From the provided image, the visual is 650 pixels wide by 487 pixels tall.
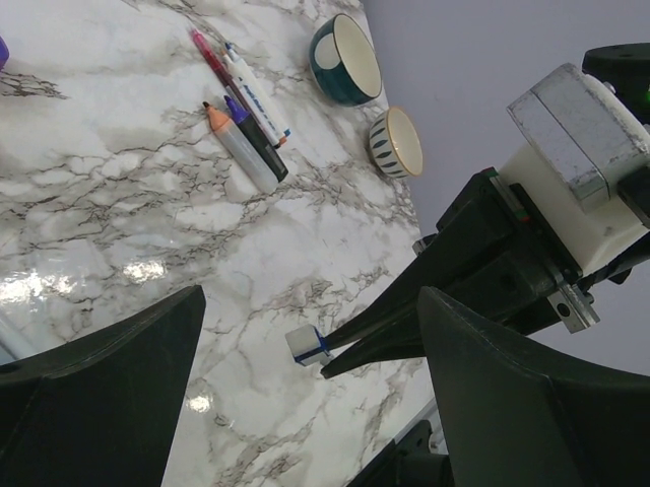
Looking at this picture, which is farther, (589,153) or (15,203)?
(15,203)

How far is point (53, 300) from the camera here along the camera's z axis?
24.0 cm

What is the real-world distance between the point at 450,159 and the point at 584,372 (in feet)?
2.29

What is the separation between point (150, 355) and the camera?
0.11m

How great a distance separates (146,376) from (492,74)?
733 mm

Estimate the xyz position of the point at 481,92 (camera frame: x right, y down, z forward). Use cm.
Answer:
(26.6, -26.9, 68.2)

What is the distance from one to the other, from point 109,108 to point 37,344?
175 millimetres

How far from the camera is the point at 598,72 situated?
7.31 inches

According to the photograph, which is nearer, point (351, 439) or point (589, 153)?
point (589, 153)

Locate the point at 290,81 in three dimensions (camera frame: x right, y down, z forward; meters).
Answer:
(-0.046, -0.208, 0.494)

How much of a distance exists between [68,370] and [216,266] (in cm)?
27.1

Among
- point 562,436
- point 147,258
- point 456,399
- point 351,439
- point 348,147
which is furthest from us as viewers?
point 348,147

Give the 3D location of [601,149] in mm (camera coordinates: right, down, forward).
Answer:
(83, -30, 119)

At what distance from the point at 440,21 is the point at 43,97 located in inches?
26.69

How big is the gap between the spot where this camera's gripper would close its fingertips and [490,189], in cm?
9.4

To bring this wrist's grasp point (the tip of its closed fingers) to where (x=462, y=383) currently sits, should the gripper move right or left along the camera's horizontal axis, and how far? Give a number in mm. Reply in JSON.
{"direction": "right", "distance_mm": 42}

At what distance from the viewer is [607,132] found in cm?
11.8

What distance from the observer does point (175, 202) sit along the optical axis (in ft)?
1.06

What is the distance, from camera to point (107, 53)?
304mm

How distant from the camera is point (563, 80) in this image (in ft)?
0.41

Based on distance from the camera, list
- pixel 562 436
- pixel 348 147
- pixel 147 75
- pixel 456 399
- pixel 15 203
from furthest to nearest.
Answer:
pixel 348 147 > pixel 147 75 > pixel 15 203 > pixel 456 399 > pixel 562 436

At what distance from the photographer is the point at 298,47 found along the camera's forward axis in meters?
0.53

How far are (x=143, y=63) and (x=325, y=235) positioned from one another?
0.838 ft

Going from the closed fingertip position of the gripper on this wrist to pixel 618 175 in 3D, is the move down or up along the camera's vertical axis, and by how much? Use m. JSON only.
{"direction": "up", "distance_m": 0.041}

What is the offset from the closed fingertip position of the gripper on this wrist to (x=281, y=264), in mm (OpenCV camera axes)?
(-41, -2, 259)

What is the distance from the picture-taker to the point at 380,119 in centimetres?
59.1

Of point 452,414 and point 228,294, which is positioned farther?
point 228,294
